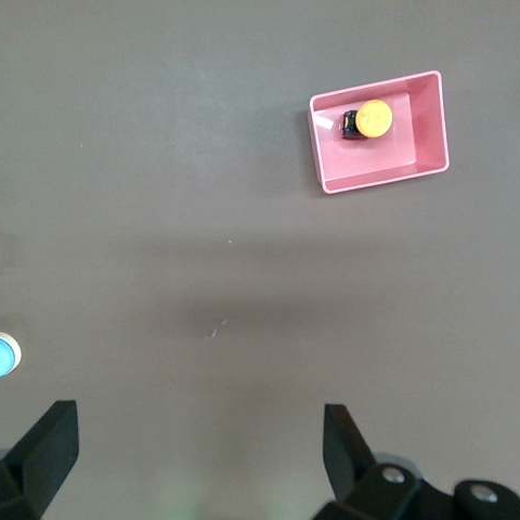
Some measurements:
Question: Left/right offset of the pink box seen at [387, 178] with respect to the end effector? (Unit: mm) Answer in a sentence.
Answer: Compared with the fingertips, the pink box seen at [387, 178] sits off to the side by 199 millimetres right.

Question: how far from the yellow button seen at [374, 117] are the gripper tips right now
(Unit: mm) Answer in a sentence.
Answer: Distance from the claw tips to the yellow button seen at [374, 117] is estimated at 396 millimetres.

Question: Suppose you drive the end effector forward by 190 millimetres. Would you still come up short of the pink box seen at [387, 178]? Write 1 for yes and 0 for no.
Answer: 1

